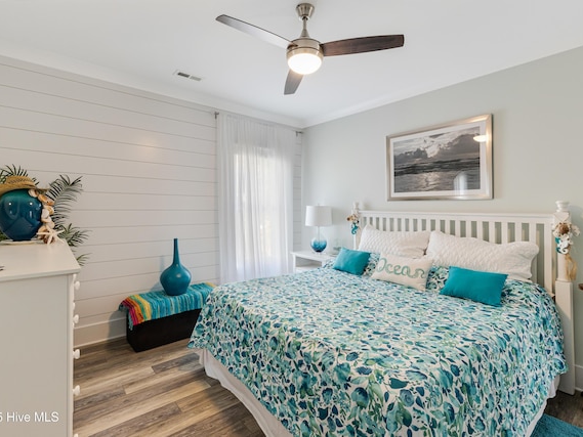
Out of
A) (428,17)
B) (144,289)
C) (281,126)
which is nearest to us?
(428,17)

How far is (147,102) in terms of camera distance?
3252mm

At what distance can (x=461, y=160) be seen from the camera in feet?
9.60

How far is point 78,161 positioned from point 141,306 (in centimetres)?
152

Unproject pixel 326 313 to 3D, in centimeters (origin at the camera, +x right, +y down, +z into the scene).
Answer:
(22, 61, 193)

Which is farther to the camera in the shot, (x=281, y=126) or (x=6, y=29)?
(x=281, y=126)

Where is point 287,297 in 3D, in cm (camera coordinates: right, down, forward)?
(-3, 59, 226)

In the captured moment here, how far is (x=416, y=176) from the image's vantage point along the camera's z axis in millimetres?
3286

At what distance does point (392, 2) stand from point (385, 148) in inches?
70.7

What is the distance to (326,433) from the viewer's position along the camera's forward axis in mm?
1347

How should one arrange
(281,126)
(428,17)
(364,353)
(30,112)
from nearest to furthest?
(364,353), (428,17), (30,112), (281,126)

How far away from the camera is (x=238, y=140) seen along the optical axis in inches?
154

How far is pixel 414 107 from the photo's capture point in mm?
3302

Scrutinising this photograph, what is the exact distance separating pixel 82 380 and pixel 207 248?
1.73 meters

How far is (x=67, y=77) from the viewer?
2.80 metres

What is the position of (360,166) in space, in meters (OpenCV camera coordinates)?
(0.89, -0.68, 3.89)

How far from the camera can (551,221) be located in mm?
2326

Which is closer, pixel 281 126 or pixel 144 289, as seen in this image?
pixel 144 289

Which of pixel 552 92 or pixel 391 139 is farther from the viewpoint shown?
pixel 391 139

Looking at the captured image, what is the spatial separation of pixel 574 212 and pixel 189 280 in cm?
347

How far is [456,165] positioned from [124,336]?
3843 mm

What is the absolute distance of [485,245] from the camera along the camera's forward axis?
254 centimetres

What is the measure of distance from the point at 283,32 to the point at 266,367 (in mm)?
2339
